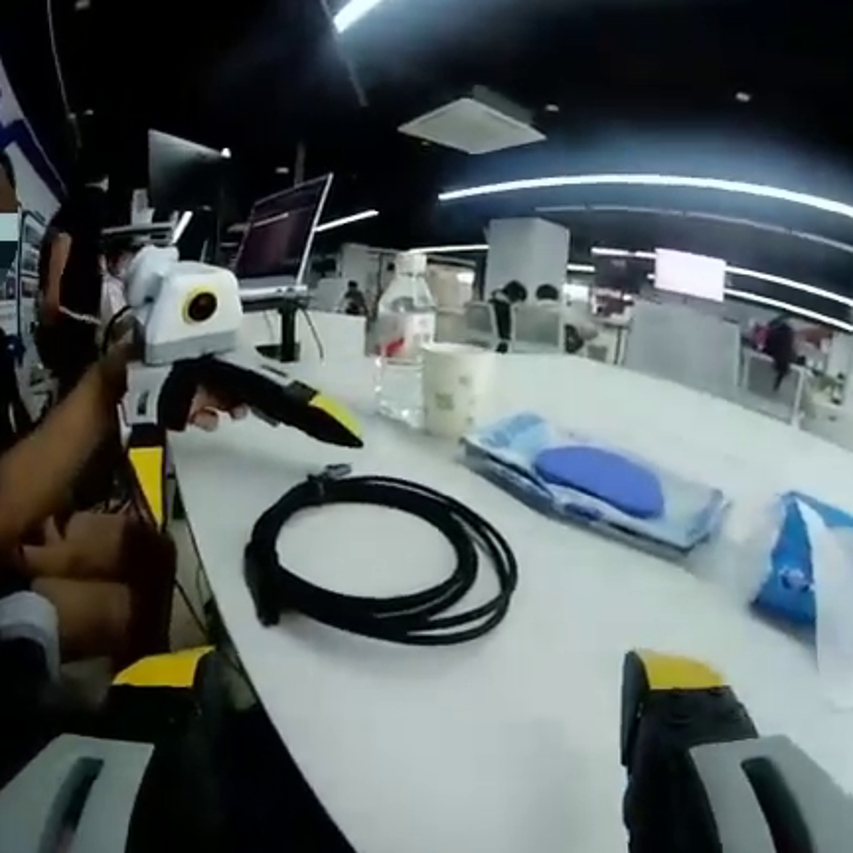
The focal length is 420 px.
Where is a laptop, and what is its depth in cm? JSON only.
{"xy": [271, 261], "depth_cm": 77.8}
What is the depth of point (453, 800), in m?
0.10
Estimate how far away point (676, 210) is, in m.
3.54
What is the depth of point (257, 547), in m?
0.20
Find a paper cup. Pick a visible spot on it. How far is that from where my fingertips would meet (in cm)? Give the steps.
Where the fingertips would meet: at (447, 642), depth ≈ 12.8 cm
Paper cup: at (457, 370), depth ≈ 36.3 cm
Ahead = object depth - fingertip depth = 36.3 - 12.8 = 23.5 cm
Right of the fingertips ≈ 2.8 cm
Down from the fingertips ≈ -14.5 cm
Straight-line distance = √(ahead² + right² + down²) = √(23.5² + 2.8² + (-14.5)²) = 27.8 cm
